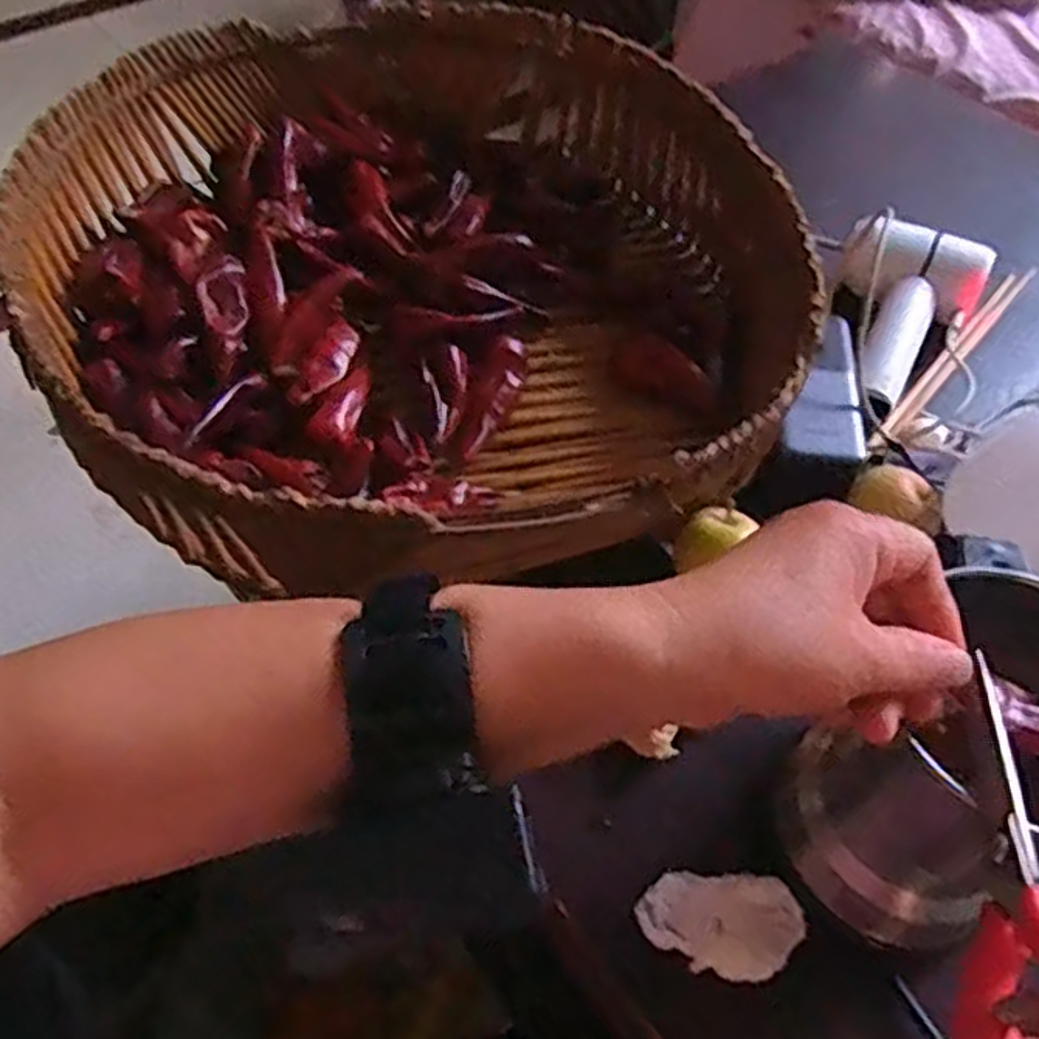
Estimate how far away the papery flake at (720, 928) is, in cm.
42.5
